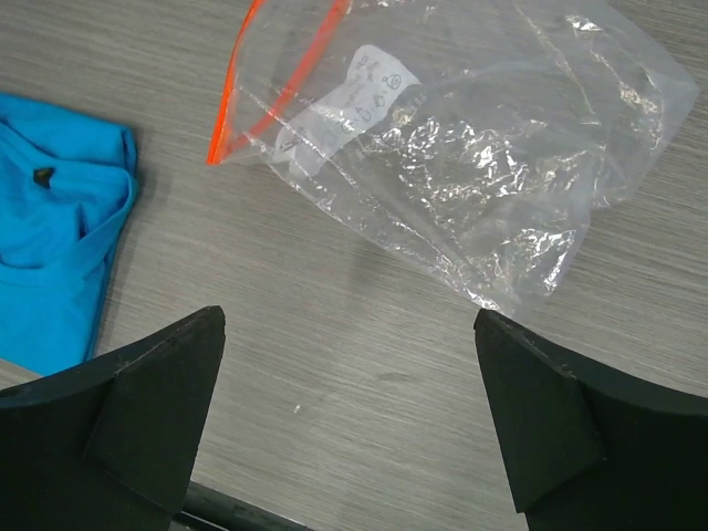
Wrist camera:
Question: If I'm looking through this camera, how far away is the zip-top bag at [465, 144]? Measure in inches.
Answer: approximately 12.3 in

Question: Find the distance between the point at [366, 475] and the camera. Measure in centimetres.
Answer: approximately 35.1 cm

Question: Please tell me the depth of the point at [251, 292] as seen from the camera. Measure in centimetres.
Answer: approximately 35.0 cm

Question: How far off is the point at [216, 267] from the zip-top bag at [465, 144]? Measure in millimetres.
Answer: approximately 216 mm

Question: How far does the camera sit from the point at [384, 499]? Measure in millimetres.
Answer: approximately 351 mm

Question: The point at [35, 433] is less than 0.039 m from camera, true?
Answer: no

